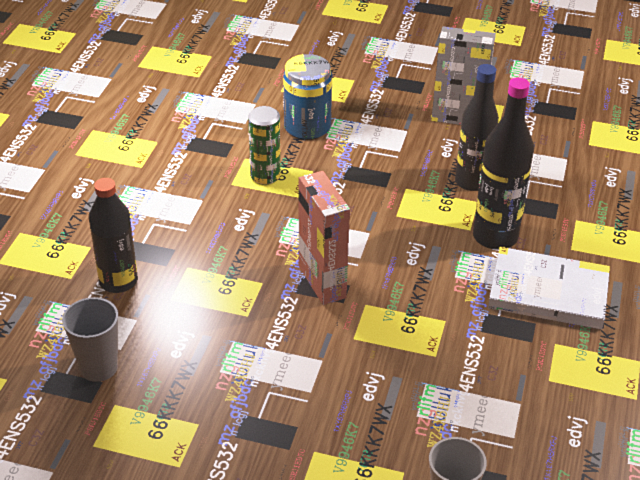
In the comparison between the cup at (93, 349) and the can at (264, 144), the closer to the camera is the cup.
Looking at the bottle at (112, 239) and the surface at (310, 82), what sits nearer the lens is the bottle at (112, 239).
The z-distance from the camera to the surface at (576, 321) is 5.7 feet.
